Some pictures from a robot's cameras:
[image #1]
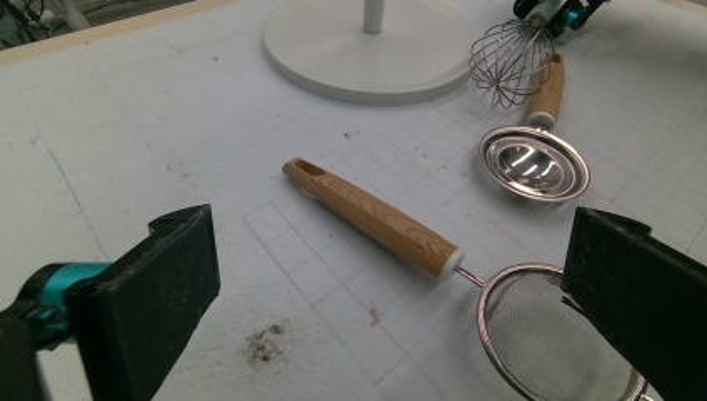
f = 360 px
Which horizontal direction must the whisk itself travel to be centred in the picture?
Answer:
Left
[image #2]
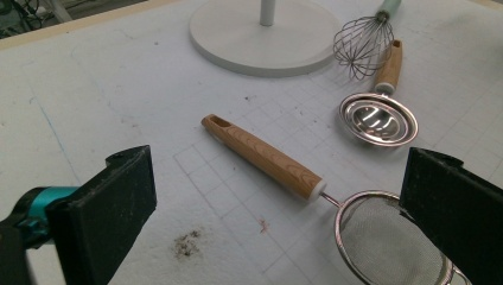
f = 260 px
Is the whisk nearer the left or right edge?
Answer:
Right
